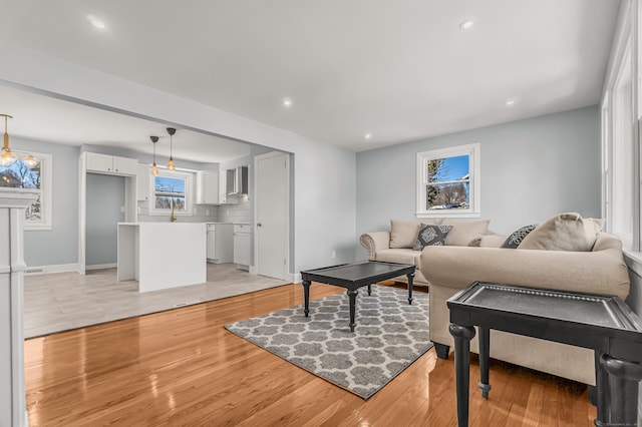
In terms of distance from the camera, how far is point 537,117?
4.08 m

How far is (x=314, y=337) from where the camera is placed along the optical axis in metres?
2.47

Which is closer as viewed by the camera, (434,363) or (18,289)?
(18,289)

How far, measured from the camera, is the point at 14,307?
1.11 meters

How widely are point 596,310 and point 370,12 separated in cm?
207

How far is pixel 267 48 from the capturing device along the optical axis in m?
2.48

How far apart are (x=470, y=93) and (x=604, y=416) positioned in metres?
3.10

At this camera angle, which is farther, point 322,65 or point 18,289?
point 322,65

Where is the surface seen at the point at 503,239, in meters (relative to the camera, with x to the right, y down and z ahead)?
(2.29, 0.32, 3.80)

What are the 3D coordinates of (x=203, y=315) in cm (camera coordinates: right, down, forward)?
(-120, 104, 308)

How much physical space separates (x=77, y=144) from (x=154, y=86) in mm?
3824

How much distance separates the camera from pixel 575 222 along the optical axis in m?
1.65

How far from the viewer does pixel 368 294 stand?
3.77m

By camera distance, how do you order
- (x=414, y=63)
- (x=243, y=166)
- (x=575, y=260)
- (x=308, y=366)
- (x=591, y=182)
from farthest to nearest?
(x=243, y=166) > (x=591, y=182) > (x=414, y=63) > (x=308, y=366) > (x=575, y=260)

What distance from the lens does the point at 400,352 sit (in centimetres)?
219

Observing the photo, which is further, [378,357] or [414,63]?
[414,63]

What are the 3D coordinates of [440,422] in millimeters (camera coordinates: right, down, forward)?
(573, 1000, 1446)

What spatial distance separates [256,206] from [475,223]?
3.57m

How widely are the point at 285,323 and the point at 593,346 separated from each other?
7.43ft

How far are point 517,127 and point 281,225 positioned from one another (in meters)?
3.73

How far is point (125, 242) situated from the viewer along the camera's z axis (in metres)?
4.86

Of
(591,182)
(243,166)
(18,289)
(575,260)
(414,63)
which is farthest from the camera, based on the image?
(243,166)

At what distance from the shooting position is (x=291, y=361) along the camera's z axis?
6.78ft
